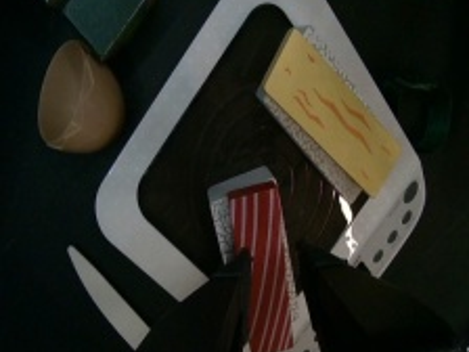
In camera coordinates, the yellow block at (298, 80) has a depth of 0.16 m.
